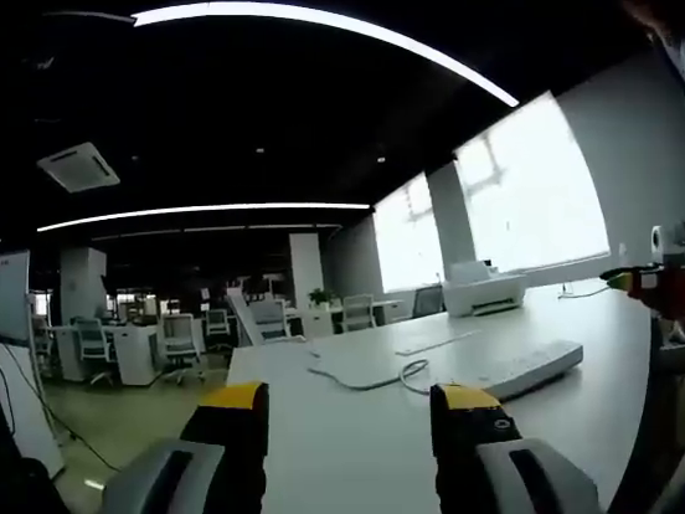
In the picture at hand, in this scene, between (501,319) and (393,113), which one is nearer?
(501,319)

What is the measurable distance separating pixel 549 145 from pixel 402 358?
2.733 metres

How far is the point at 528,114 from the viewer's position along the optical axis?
2014mm

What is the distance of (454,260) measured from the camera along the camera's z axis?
10.751 ft

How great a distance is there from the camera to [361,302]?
3432 mm

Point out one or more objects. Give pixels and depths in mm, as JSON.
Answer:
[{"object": "white counter", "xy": [350, 464], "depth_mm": 200}]

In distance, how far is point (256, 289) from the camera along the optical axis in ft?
18.249

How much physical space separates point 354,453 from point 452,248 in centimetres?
344.7

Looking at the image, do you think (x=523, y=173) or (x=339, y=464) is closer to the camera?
(x=339, y=464)

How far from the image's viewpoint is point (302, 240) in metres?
6.024

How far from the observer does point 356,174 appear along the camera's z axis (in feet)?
13.140

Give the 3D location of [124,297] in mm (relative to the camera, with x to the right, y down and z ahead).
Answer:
(-4640, 803, 4076)

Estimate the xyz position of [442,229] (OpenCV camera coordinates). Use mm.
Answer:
(1403, -400, 3483)

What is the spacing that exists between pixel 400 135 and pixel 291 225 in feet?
10.555

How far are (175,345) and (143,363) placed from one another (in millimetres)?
525

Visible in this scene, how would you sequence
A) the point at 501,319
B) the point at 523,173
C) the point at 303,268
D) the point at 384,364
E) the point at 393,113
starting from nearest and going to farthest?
1. the point at 384,364
2. the point at 501,319
3. the point at 523,173
4. the point at 393,113
5. the point at 303,268

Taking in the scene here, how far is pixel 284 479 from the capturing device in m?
0.176

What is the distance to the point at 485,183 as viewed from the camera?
108.62 inches
